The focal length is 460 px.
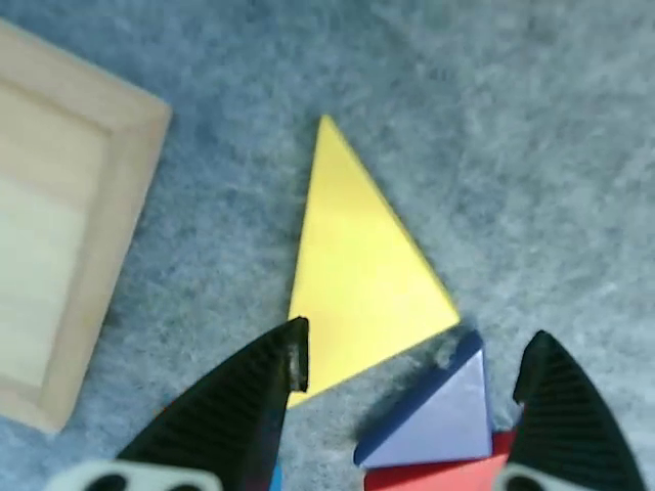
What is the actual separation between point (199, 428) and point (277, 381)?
20 mm

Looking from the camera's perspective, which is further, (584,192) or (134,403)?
(134,403)

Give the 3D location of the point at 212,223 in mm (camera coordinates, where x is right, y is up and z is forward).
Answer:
(-36, 6, 131)

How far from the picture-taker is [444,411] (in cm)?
15.0

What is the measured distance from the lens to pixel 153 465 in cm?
7.5

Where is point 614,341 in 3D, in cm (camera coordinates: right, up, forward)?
(8.6, -3.0, 14.4)

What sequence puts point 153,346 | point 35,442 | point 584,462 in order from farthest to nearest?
point 35,442, point 153,346, point 584,462

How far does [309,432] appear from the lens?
166 millimetres

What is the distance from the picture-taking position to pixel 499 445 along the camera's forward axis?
0.157 m

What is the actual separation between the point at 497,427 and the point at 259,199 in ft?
0.373

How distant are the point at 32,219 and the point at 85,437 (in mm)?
89

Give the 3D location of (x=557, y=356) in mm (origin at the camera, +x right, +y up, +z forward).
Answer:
(48, -24, 102)

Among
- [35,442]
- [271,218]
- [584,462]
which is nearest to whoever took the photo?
[584,462]

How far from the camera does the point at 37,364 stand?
0.508 feet

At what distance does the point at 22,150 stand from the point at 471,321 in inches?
5.32

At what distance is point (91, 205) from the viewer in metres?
0.128

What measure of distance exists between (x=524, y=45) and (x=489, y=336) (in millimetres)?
84

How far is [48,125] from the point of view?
11.7 centimetres

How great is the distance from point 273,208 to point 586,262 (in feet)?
0.297

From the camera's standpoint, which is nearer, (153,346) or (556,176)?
(556,176)

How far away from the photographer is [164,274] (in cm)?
13.9

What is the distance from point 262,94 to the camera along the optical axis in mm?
116
